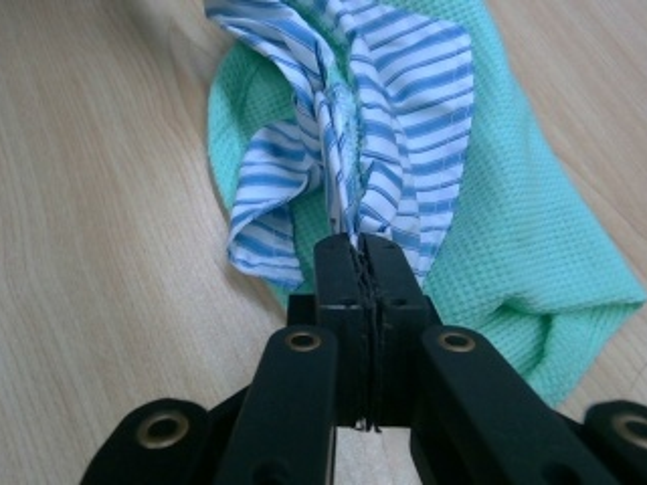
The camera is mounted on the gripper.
Q1. Out of the spot at column 399, row 174 and the spot at column 571, row 259, which is closer in?
A1. spot at column 399, row 174

Q2. Which would the camera see as farther away: the spot at column 645, row 217 or the spot at column 639, row 348?
A2. spot at column 645, row 217

Q3. depth from camera for the spot at column 223, row 79
Measure in millimeters. Digits only.
A3. 160

Q4. The spot at column 619, row 308 is how far from the camera (millimeters)? Digits only.
A4. 156

Q5. What's the range from the camera to the spot at column 466, row 29 (millimeters)? Digits only.
A5. 165

